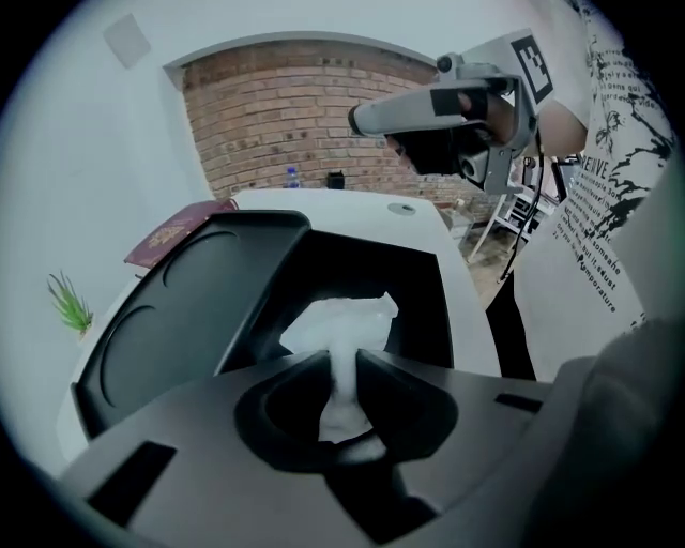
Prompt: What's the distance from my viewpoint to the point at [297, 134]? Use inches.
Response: 30.6 in

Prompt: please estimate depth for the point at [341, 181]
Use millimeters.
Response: 993 mm

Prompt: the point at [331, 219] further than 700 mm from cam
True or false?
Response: False

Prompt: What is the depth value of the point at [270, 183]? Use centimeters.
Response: 93.5 cm

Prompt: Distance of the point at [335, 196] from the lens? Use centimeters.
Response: 44.0 cm

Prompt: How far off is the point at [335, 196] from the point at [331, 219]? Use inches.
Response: 5.4 in

